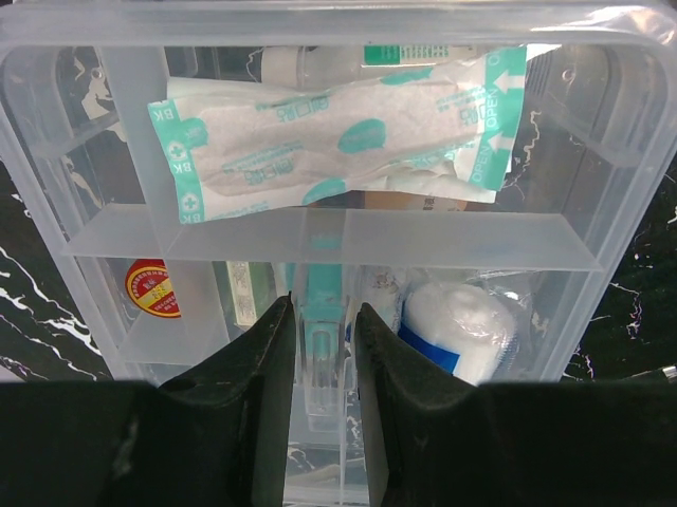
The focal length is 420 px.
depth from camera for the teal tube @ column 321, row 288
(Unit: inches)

4.6

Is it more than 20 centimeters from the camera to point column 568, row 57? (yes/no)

no

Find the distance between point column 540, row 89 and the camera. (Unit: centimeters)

13.7

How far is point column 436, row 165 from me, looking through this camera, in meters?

0.109

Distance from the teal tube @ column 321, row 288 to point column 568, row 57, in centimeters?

10.6

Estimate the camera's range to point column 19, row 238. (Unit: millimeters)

282

